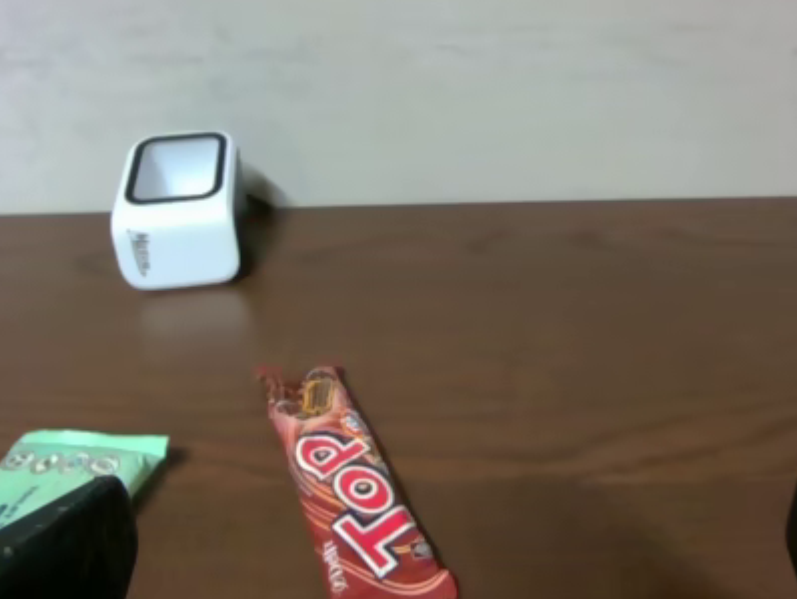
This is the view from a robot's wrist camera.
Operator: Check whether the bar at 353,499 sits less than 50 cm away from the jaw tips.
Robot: yes
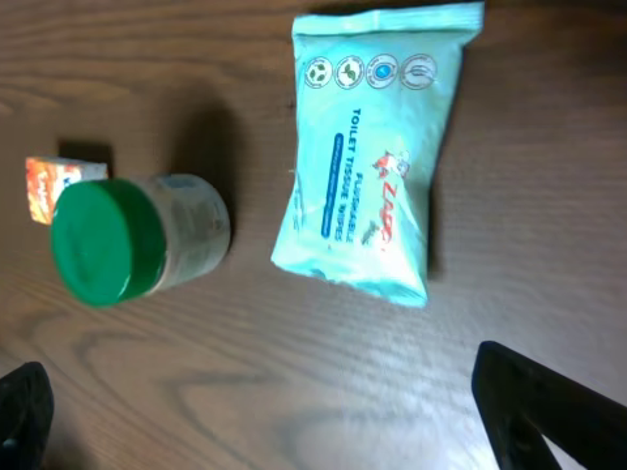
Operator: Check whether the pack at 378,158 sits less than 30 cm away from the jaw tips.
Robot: yes
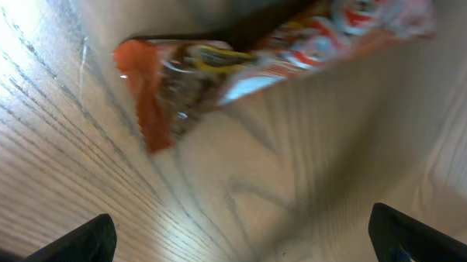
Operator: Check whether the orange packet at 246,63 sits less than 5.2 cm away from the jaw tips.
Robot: no
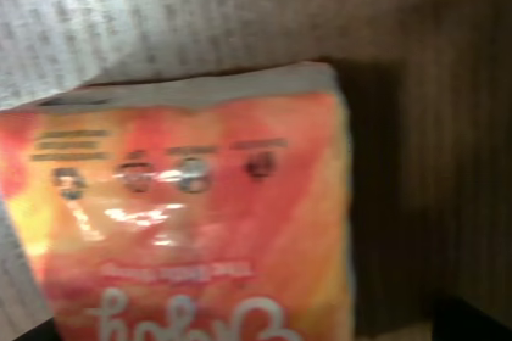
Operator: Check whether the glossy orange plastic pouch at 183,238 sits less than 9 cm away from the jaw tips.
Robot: yes
